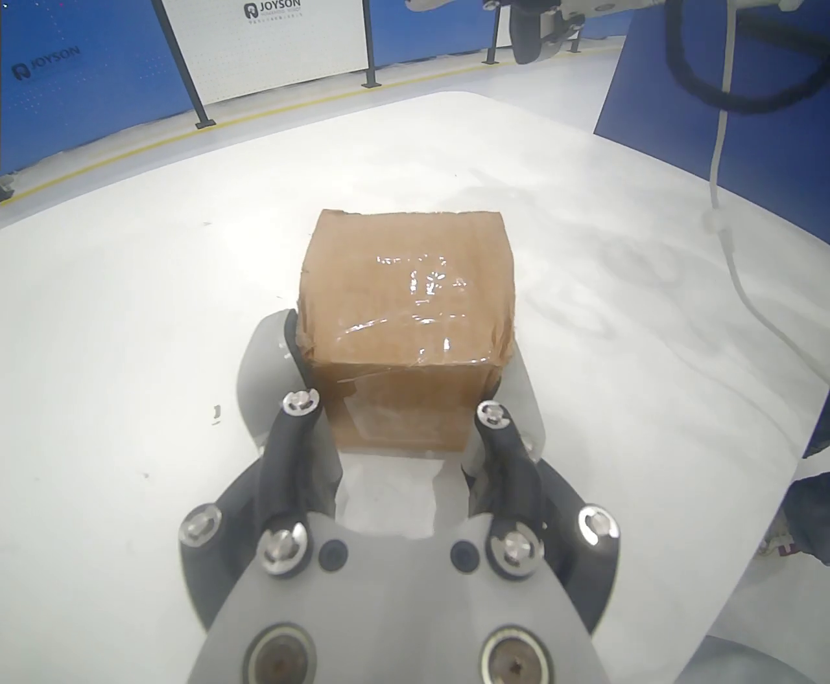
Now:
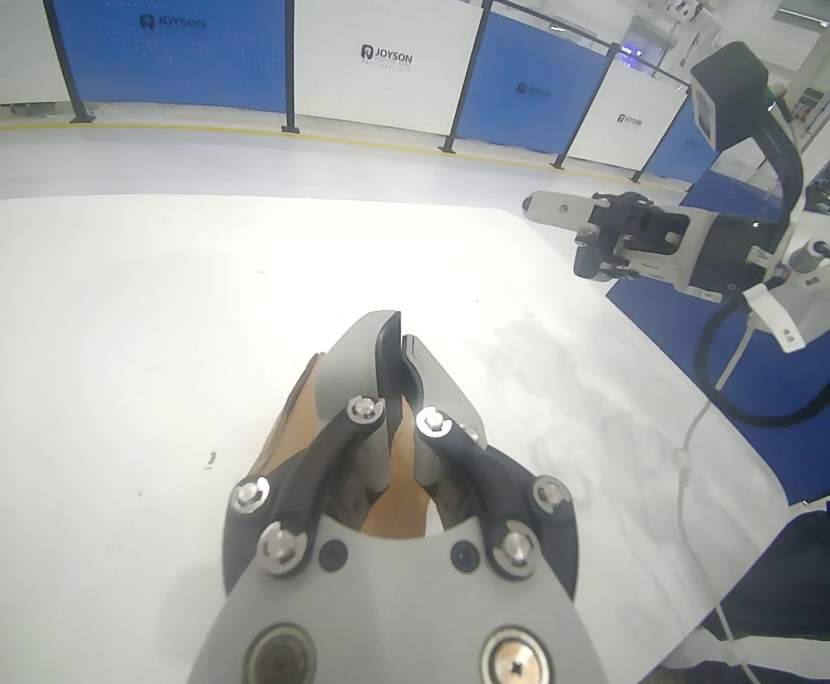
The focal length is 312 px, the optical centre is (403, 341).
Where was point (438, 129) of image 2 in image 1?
[354, 65]
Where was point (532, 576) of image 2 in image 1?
on the gripper
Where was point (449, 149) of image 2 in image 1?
[373, 83]
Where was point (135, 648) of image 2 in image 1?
[192, 644]
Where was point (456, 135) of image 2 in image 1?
[375, 65]
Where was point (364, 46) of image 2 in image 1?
[246, 6]
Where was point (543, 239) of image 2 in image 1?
[503, 103]
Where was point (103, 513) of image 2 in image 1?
[110, 510]
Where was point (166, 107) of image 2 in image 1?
[75, 152]
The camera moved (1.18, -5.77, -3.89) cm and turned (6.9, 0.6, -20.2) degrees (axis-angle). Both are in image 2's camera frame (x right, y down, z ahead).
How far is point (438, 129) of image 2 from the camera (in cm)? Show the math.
Same point in image 1: (354, 65)
Lens distortion: too large to triangulate
Depth ≈ 285.3 cm
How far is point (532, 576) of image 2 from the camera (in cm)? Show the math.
Same point in image 1: it moves with the camera, so can't triangulate
Depth ≈ 5.7 cm
